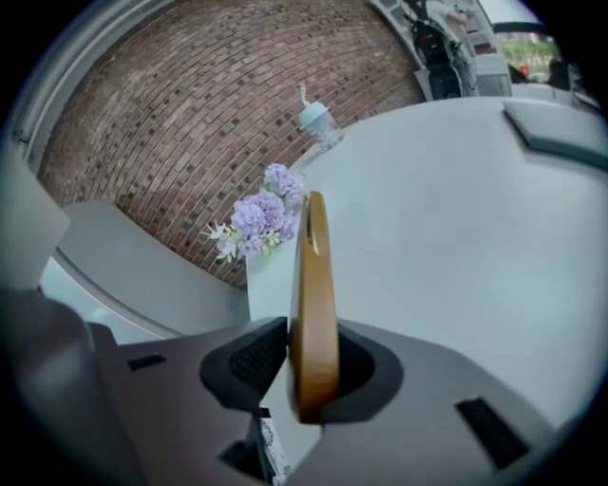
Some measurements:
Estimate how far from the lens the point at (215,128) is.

approx. 605mm

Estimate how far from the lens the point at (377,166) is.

approx. 204mm

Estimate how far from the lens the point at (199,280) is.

approx. 707mm

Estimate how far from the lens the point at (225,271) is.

approx. 950mm

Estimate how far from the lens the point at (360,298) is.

approx. 117mm

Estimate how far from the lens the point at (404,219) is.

approx. 127mm

